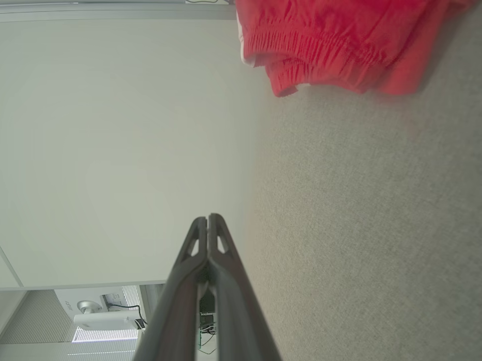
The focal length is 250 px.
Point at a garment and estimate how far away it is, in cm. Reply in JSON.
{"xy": [352, 44], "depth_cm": 12.8}
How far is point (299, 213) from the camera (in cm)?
26.6
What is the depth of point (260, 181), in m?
0.403
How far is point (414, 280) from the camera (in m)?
0.144
